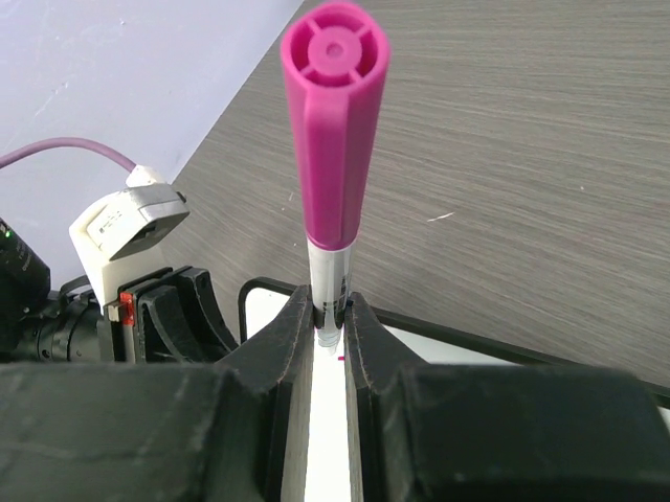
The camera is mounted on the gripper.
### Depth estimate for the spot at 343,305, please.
12.8 centimetres

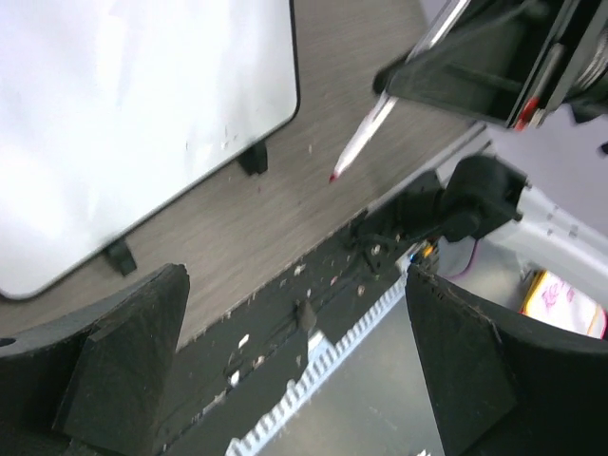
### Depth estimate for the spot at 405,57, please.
21.4 centimetres

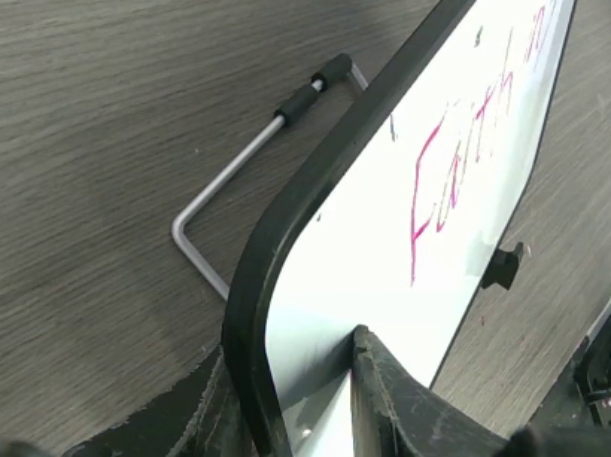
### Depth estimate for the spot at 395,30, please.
36.9 centimetres

